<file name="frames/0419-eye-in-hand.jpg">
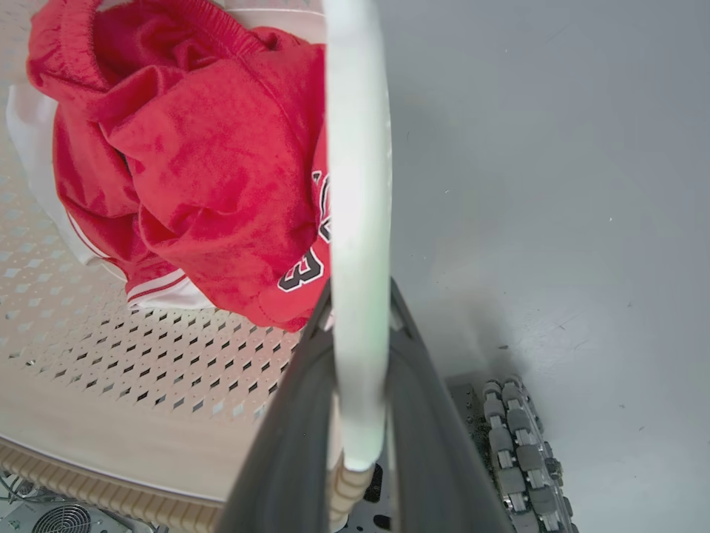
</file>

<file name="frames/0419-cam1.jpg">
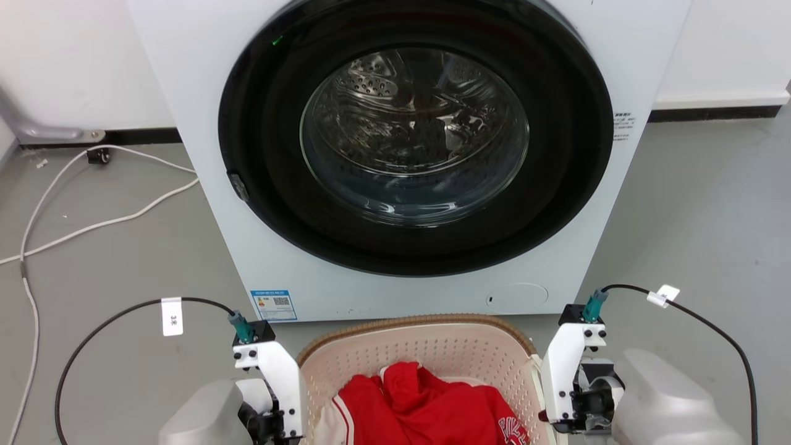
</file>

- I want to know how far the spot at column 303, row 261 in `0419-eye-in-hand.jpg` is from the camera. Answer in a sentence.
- The depth of the spot at column 303, row 261 in `0419-eye-in-hand.jpg` is 20.3 cm.
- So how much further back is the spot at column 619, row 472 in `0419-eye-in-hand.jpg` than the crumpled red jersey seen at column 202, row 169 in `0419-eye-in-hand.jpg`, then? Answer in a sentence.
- The depth of the spot at column 619, row 472 in `0419-eye-in-hand.jpg` exceeds that of the crumpled red jersey seen at column 202, row 169 in `0419-eye-in-hand.jpg` by 28.2 cm.
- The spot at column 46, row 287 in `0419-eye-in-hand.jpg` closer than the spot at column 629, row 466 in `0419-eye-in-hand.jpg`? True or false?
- True
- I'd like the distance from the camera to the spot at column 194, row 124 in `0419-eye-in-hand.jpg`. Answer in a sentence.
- Judging by eye, the spot at column 194, row 124 in `0419-eye-in-hand.jpg` is 18.8 cm from the camera.
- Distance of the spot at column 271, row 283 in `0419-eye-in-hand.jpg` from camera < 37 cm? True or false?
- True
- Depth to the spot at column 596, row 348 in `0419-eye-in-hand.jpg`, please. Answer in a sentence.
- The spot at column 596, row 348 in `0419-eye-in-hand.jpg` has a depth from the camera of 43.7 cm.
